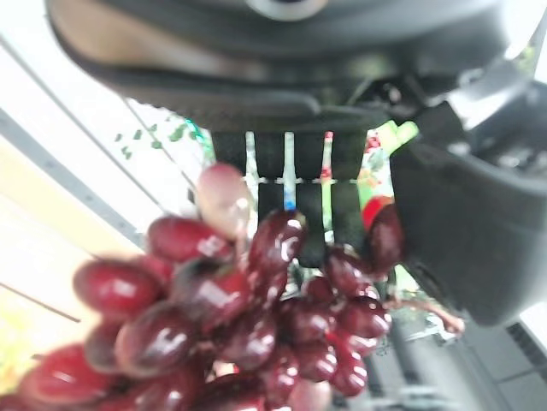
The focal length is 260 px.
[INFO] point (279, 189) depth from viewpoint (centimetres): 12.6
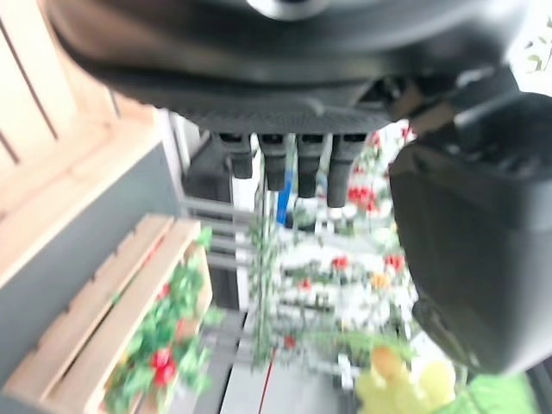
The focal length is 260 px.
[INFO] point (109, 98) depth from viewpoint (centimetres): 39.5
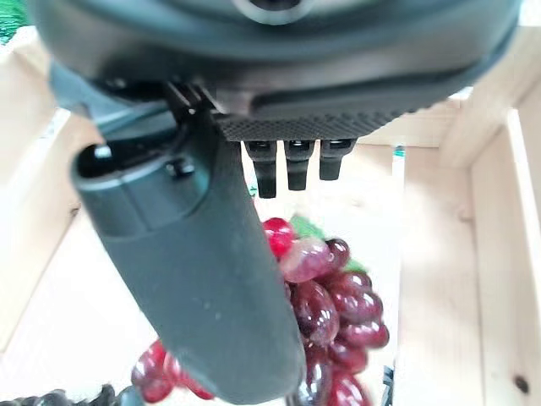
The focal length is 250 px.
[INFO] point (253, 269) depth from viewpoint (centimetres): 6.8
